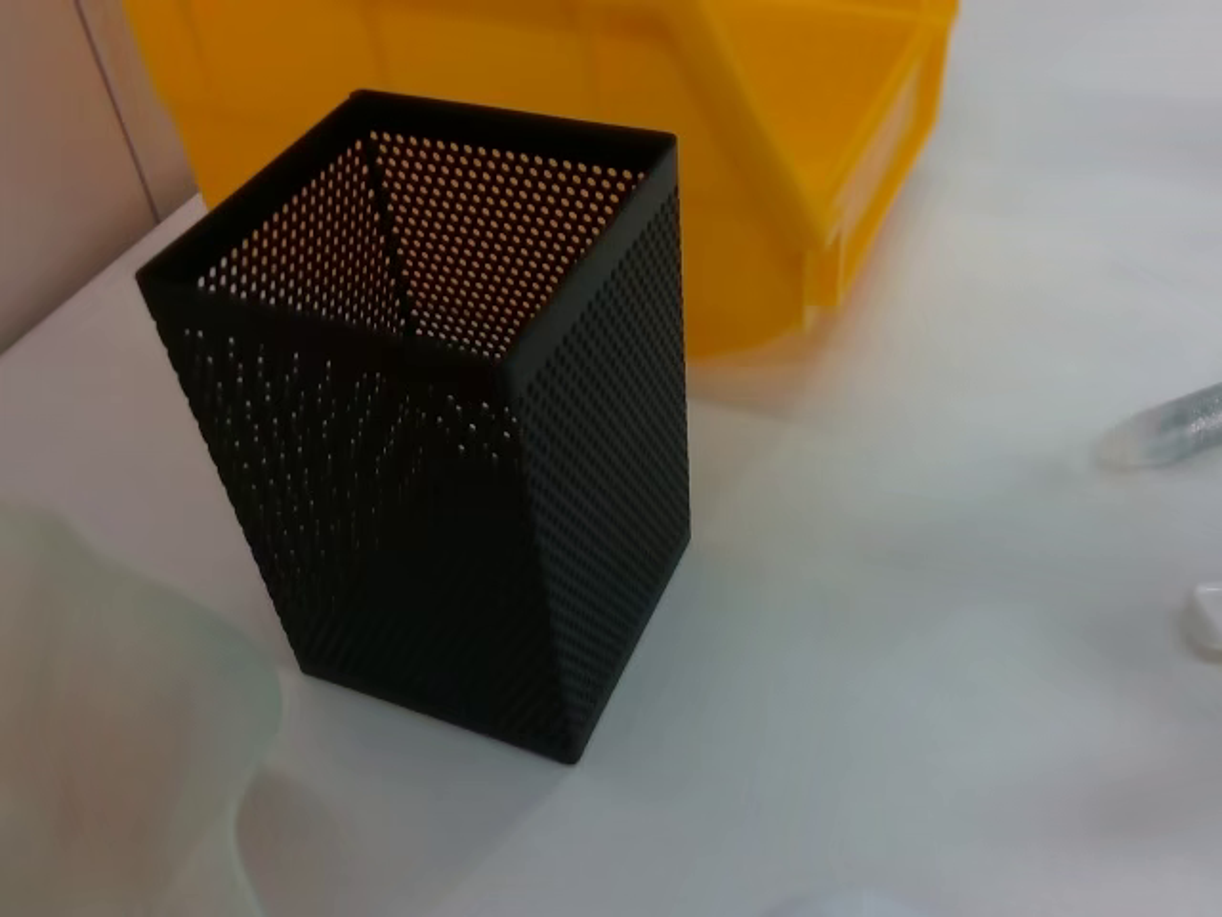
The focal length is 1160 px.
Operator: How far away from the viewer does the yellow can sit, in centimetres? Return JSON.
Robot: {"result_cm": 26.5}
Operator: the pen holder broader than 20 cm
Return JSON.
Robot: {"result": false}
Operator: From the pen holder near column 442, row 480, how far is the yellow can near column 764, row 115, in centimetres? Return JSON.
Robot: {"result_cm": 12.4}
